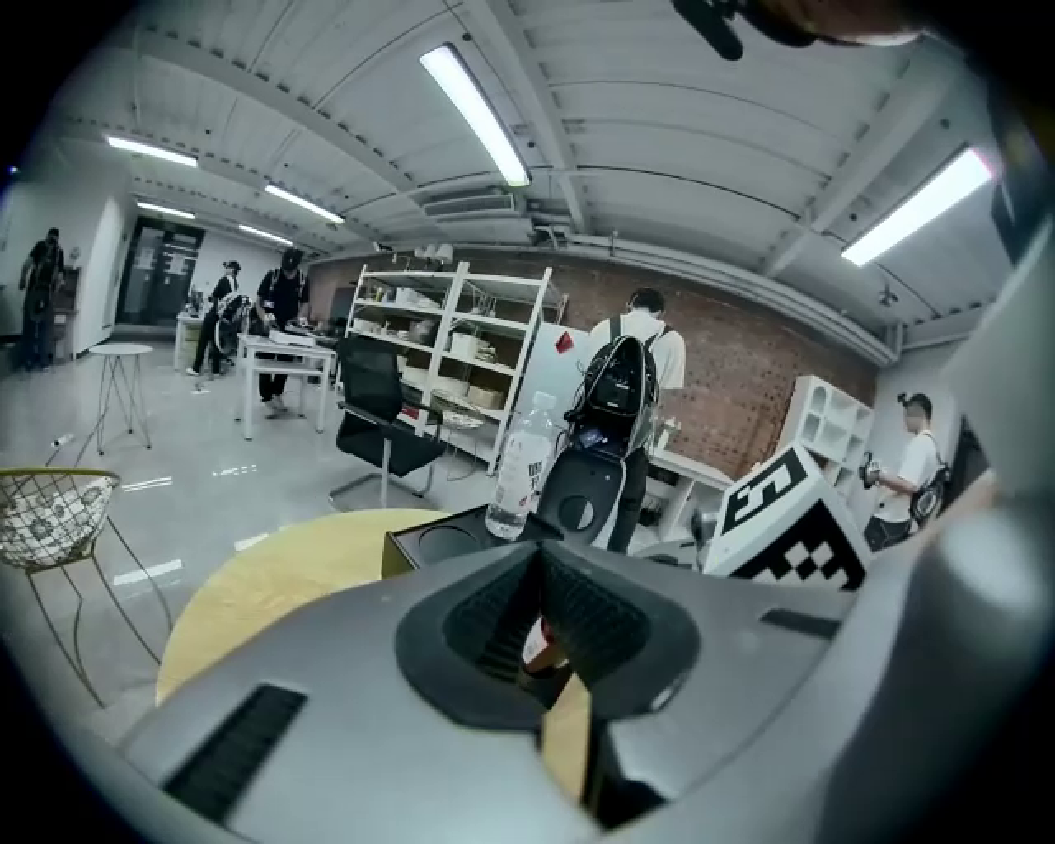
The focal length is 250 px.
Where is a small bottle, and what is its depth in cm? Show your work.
Location: (529, 449)
Edge pixels: (503, 459), (544, 472)
Size in pixels = sqrt((544 - 503)**2 + (472 - 459)**2) = 43 px
True size ~ 5.9 cm
Distance = focal length * true size / size in pixels = 250 * 5.9 / 43 = 34.3 cm
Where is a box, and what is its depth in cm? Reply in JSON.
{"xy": [459, 534], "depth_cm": 33.3}
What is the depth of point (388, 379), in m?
1.453
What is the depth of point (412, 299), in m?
2.652
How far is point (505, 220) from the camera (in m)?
2.213
